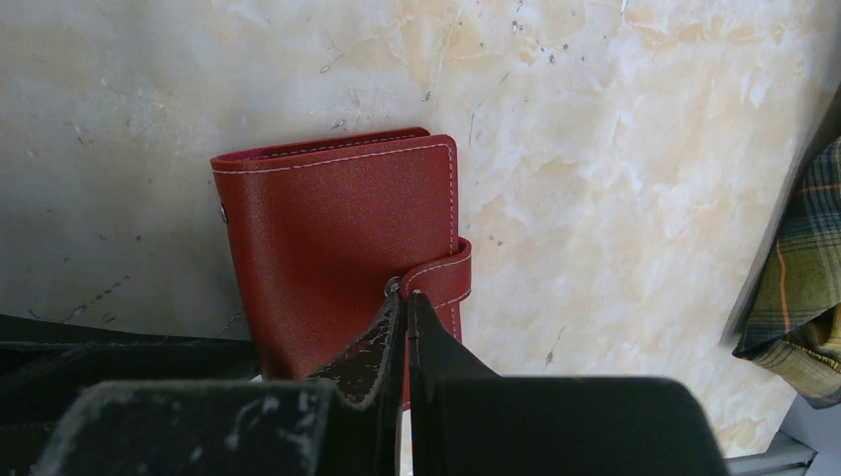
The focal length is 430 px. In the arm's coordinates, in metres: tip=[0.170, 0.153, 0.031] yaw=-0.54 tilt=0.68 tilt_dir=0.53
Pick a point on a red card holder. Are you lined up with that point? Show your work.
Red card holder: pixel (340, 205)
Going straight down, the gripper lands at: (389, 277)
Error right in the image ≈ -0.021 m
Error up in the image ≈ 0.034 m
Image right, in the arm's axes = (cos(yaw), sin(yaw)) = (cos(-0.54), sin(-0.54)) = (0.858, -0.514)
Image up, in the arm's axes = (-sin(yaw), cos(yaw)) = (0.514, 0.858)
Move = error right × image right + error up × image up = -0.021 × (0.858, -0.514) + 0.034 × (0.514, 0.858) = (-0.001, 0.040) m
Target = tip + move = (0.170, 0.153) + (-0.001, 0.040) = (0.169, 0.193) m
Distance to move = √((-0.001)² + 0.040²) = 0.040 m
Lined up (within 0.02 m)? 0.040 ≥ 0.02, so no
